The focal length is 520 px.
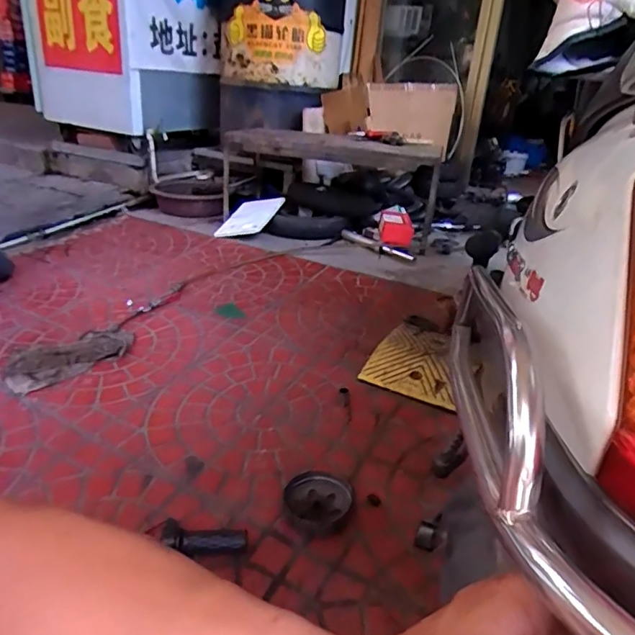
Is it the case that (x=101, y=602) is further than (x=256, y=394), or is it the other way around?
(x=256, y=394)

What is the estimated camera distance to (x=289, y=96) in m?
2.381

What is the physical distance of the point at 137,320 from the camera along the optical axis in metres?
1.444

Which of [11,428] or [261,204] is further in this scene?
[261,204]

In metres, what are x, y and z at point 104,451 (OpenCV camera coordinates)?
(-0.412, 0.259, 0.999)

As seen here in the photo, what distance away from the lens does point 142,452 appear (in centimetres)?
100.2

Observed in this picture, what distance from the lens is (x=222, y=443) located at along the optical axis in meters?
1.055

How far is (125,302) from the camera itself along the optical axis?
4.903 ft

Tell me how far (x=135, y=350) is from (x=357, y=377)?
0.560 meters

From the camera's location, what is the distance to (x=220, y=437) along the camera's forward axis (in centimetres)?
107.0

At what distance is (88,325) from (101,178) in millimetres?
1324

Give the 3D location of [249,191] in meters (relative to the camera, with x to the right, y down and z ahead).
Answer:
(-0.318, -0.588, 2.414)

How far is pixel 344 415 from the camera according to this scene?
1127 mm

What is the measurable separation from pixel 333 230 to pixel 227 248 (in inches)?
17.62

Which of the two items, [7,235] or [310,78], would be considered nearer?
[7,235]

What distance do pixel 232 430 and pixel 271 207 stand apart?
123.0 cm

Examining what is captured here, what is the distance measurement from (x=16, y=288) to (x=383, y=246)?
4.046ft

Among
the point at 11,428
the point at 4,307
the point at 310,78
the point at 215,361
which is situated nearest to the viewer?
the point at 11,428

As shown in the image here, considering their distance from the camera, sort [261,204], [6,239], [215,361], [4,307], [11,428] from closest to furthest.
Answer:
[11,428] < [215,361] < [4,307] < [6,239] < [261,204]

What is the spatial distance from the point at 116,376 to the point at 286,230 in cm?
103.6

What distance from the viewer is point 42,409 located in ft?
3.600

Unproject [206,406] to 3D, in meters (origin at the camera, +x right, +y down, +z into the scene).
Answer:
(-0.243, 0.196, 1.137)

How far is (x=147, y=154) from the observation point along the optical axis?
2.292 m
